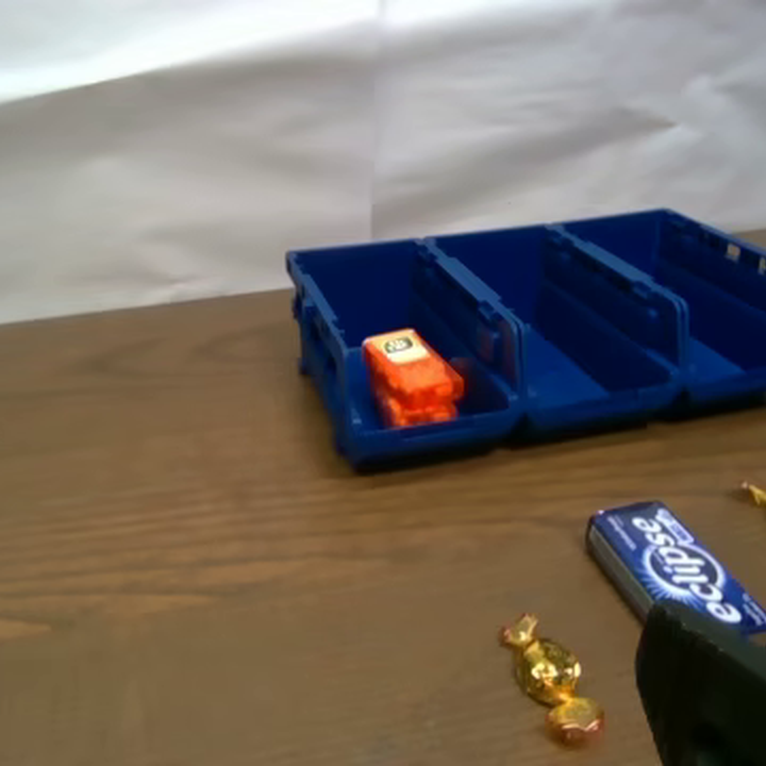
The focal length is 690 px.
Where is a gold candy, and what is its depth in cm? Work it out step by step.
Position in the image: (545, 660)
Edges: (529, 695), (577, 663)
Size in the image = √((577 - 529)² + (695 - 663)²) = 58 px
Actual size ≈ 2.3 cm
Depth = focal length × actual size / size in the image = 690 × 2.3 / 58 = 27.4 cm
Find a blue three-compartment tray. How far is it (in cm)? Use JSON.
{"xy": [611, 320], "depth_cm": 44.1}
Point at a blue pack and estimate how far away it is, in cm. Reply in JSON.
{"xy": [658, 564], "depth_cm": 29.6}
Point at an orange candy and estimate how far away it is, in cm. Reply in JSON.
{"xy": [418, 384], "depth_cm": 39.6}
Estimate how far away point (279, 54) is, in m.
0.53
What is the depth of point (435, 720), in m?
0.27
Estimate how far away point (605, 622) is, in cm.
30.0
